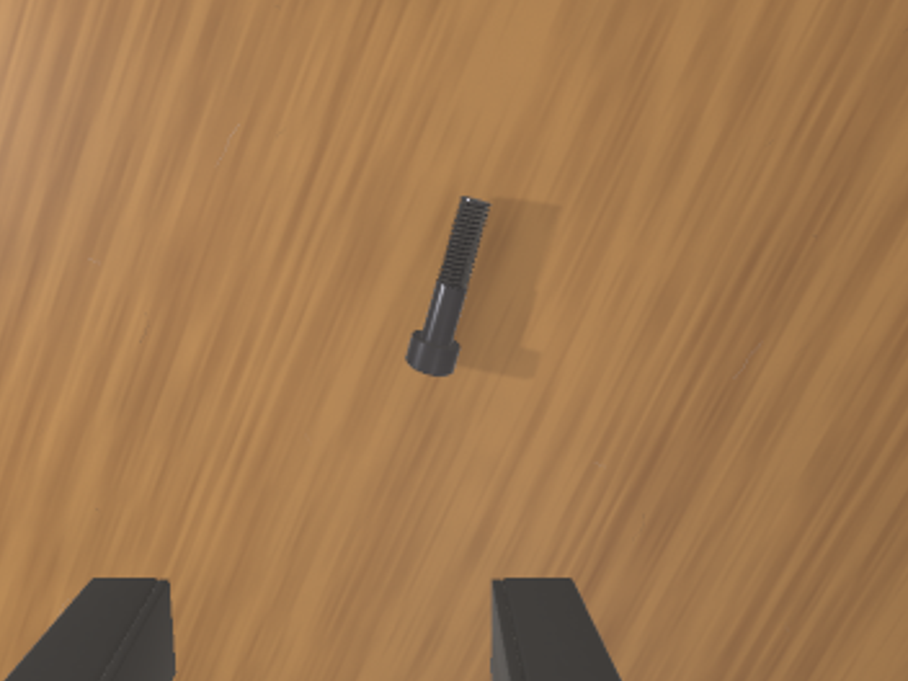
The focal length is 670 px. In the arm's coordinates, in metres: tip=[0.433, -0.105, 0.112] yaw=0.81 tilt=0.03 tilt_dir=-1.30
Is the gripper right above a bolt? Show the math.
Bolt: at (450, 292)
Where the gripper would land: (395, 284)
Gap right in the picture ≈ 0.020 m
Gap up in the picture ≈ 0.001 m
Picture right, in the arm's axes = (cos(yaw), sin(yaw)) = (cos(0.81), sin(0.81)) = (0.689, 0.724)
Picture up, in the arm's axes = (-sin(yaw), cos(yaw)) = (-0.724, 0.689)
Move = gap right · picture right + gap up · picture up = 0.020 · (0.689, 0.724) + 0.001 · (-0.724, 0.689) = (0.013, 0.015) m
New position = tip + move = (0.433, -0.105) + (0.013, 0.015) = (0.446, -0.090) m
Distance to move = √(0.013² + 0.015²) = 0.01985 m
Lined up (within 0.02 m)? 0.01985 < 0.02, so yes
